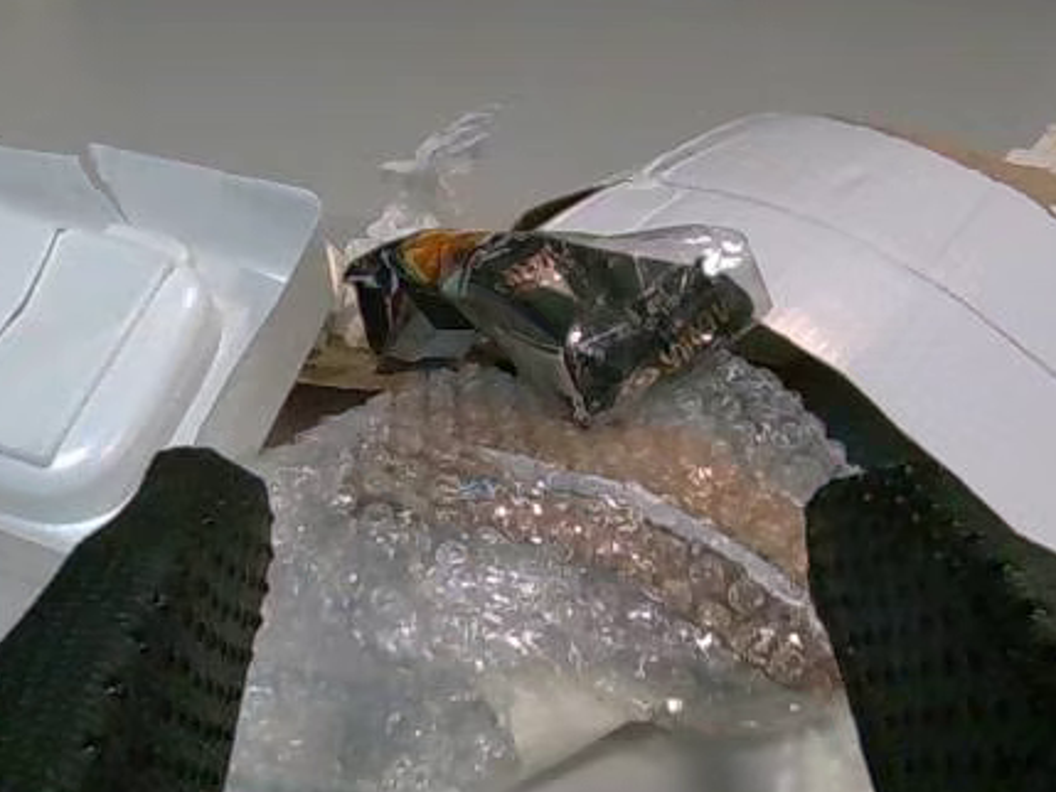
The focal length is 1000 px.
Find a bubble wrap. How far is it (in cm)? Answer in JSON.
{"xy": [510, 584], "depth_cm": 16.4}
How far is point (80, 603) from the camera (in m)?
0.070
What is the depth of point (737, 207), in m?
0.272
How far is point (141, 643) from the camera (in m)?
0.068
